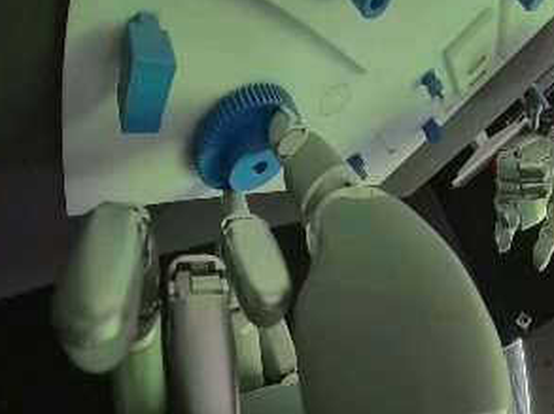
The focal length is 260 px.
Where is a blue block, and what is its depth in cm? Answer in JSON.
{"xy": [144, 69], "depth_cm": 5.1}
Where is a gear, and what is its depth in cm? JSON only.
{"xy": [244, 133], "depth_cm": 11.2}
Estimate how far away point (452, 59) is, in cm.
16.7
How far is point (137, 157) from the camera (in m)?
0.104
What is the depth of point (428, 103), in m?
0.232
